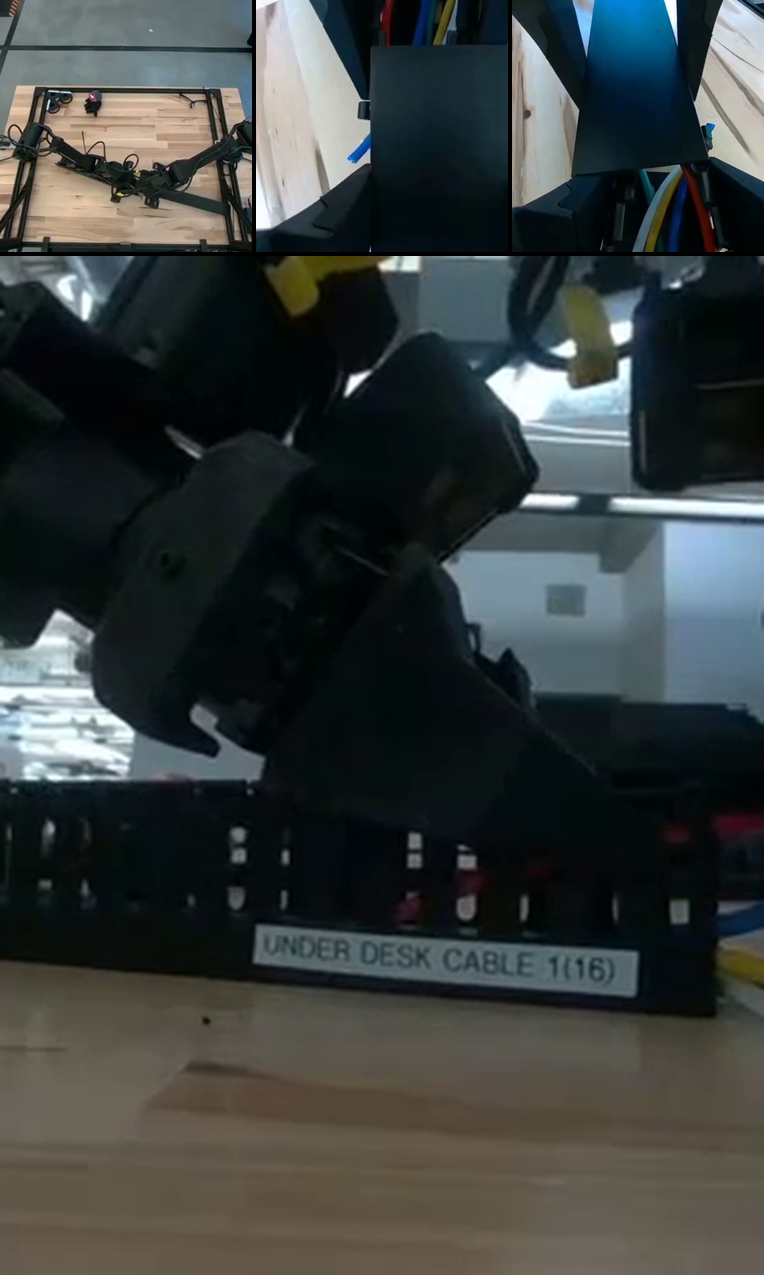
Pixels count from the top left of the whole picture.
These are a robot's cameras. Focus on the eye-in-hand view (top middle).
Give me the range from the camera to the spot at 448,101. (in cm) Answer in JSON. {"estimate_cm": 9.0}
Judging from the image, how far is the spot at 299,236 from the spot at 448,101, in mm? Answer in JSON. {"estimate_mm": 63}
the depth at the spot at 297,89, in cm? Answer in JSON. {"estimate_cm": 18.2}
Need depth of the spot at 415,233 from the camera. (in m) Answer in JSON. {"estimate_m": 0.088}
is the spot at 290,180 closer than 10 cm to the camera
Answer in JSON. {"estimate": false}
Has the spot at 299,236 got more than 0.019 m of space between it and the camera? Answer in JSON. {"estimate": true}
